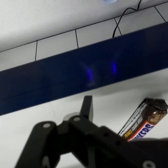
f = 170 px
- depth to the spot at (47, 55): 80 cm
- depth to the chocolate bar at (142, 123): 21 cm
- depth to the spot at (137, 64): 18 cm
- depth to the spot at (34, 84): 21 cm
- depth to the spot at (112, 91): 19 cm
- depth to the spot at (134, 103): 21 cm
